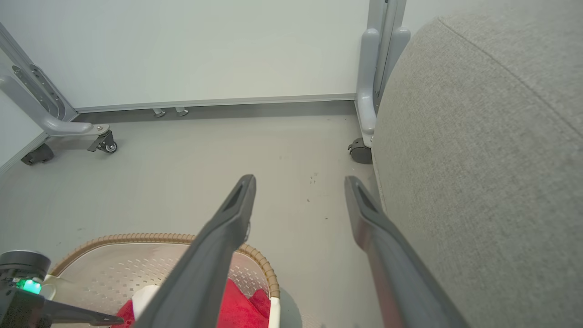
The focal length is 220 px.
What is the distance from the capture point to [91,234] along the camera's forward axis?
48.0 cm

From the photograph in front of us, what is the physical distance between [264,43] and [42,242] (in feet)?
2.261

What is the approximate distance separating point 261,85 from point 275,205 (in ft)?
1.113

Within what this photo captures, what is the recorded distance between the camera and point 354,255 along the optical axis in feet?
1.266

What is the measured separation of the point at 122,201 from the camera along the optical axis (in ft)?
1.760

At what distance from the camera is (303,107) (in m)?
0.718

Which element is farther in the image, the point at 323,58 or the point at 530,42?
the point at 323,58

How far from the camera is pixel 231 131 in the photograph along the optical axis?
2.208ft

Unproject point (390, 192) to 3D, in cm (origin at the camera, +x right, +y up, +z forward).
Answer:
(12.6, -3.5, 27.5)

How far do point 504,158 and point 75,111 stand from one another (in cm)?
107.0

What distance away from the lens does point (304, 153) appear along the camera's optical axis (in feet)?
1.886

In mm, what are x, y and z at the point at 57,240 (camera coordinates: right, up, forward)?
(-518, -170, 480)

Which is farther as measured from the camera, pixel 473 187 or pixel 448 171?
pixel 448 171

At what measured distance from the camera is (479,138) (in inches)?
5.69

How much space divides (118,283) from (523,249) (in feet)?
1.493

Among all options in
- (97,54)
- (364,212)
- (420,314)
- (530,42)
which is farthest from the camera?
(97,54)

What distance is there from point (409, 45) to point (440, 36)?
0.063m

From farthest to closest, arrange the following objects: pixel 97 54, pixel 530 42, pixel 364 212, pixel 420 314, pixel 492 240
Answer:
1. pixel 97 54
2. pixel 530 42
3. pixel 492 240
4. pixel 364 212
5. pixel 420 314

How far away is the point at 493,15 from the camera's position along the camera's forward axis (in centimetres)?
19.2

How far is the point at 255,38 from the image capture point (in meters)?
0.531

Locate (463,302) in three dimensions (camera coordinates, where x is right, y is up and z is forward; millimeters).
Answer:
(107, -85, 132)

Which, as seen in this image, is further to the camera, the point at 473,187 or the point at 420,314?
the point at 473,187

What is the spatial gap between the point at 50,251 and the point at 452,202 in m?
0.724
